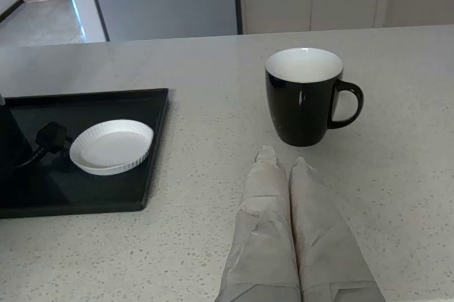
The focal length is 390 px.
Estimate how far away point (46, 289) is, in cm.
35.0
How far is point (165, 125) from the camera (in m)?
0.522
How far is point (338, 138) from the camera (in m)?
0.487
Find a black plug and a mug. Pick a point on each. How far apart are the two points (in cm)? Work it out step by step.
Black plug: at (51, 136), depth ≈ 47.3 cm
Mug: at (305, 95), depth ≈ 42.8 cm
Gap in the image plane ≈ 30.6 cm
Depth gap = 47.3 - 42.8 = 4.5 cm
Distance = √(gap in the image plane² + depth gap²) = √(30.6² + 4.5²) = 30.9 cm
